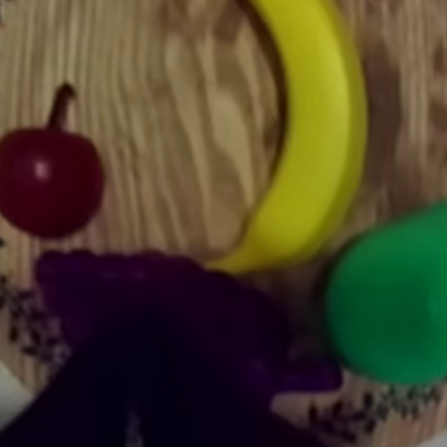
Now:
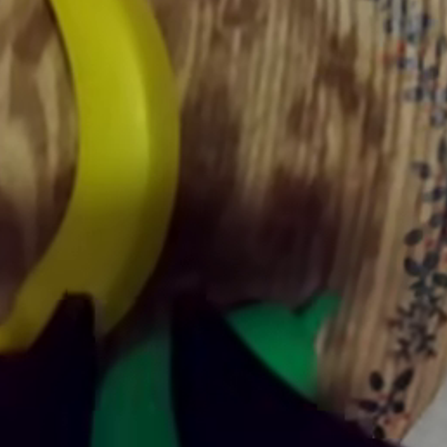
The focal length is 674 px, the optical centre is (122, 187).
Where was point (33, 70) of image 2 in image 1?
[232, 48]
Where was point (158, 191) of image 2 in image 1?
[356, 118]
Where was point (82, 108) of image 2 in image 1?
[288, 63]
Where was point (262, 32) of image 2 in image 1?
out of view
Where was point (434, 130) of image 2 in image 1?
out of view
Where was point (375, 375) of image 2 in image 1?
out of view
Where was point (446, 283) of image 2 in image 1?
out of view
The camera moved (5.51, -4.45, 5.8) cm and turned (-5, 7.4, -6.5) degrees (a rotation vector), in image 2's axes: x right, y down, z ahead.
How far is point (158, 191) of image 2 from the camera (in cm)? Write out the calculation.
Match in image 1: (356, 118)
Lens distortion: too large to triangulate
Depth by eye ≈ 21.8 cm
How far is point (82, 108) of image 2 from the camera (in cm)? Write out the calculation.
Match in image 1: (288, 63)
Lens distortion: too large to triangulate
Depth by eye ≈ 22.2 cm
